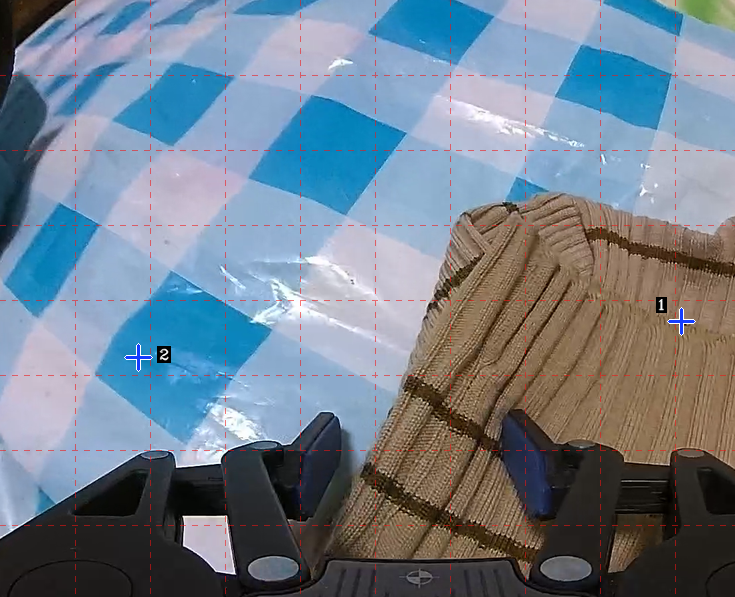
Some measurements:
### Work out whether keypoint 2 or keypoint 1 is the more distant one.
Keypoint 2.

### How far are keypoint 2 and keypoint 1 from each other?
8.2 inches.

